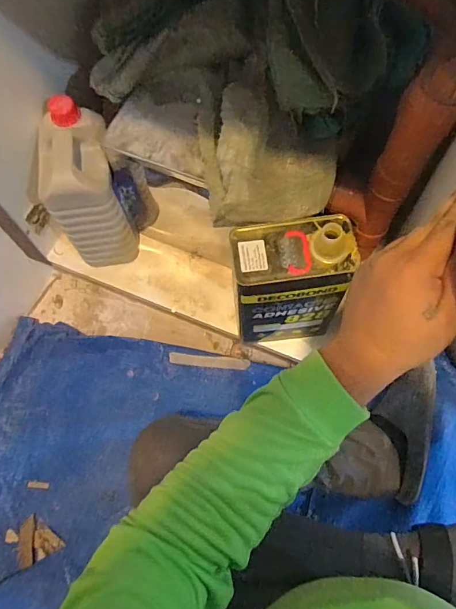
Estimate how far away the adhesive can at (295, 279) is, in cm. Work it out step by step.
Endpoints: (232, 258), (360, 258)
Actual size ~ 19.9 cm
Size in pixels = 360 - 232 = 128 px
Focal length ~ 410 px
Distance = focal length * actual size / size in pixels = 410 * 19.9 / 128 = 63.7 cm
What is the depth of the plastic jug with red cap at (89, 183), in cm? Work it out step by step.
Endpoints: (52, 96), (106, 267)
Actual size ~ 31.5 cm
Size in pixels = sqrt((106 - 52)**2 + (267 - 96)**2) = 179 px
Distance = focal length * actual size / size in pixels = 410 * 31.5 / 179 = 72.2 cm
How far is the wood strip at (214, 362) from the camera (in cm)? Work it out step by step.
Endpoints: (168, 358), (250, 364)
Actual size ~ 17.0 cm
Size in pixels = sqrt((250 - 168)**2 + (364 - 358)**2) = 82 px
Distance = focal length * actual size / size in pixels = 410 * 17.0 / 82 = 85.0 cm
